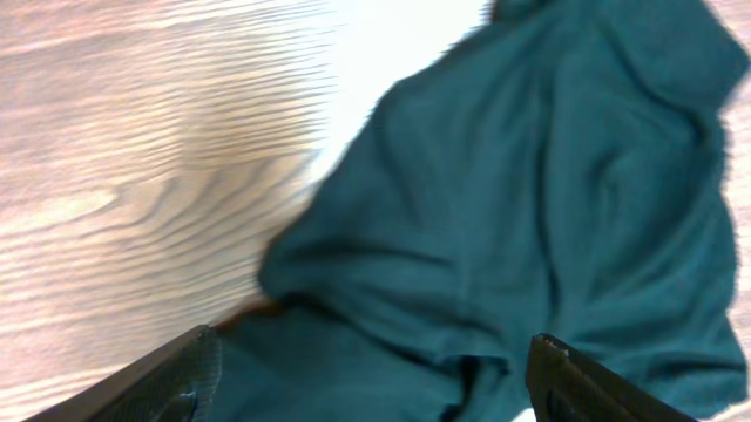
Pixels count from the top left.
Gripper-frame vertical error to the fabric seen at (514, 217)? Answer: 4.7 centimetres down
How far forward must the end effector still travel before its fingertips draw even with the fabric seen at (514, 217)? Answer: 16.4 centimetres
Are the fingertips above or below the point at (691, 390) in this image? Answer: above
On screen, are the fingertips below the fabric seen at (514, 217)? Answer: yes
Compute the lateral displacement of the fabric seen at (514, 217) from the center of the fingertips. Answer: 9.5 centimetres to the right
